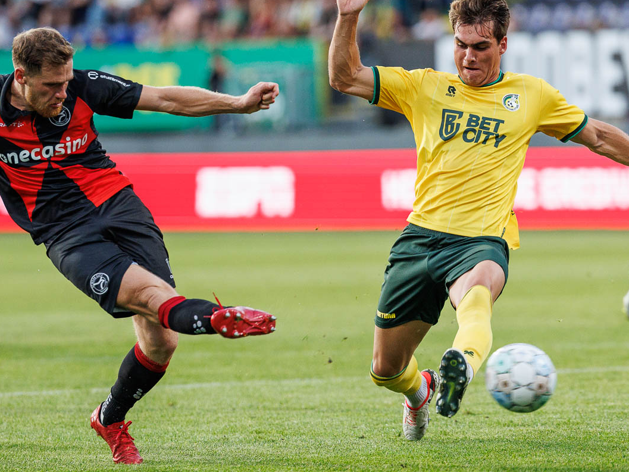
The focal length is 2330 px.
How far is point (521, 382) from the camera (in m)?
9.516
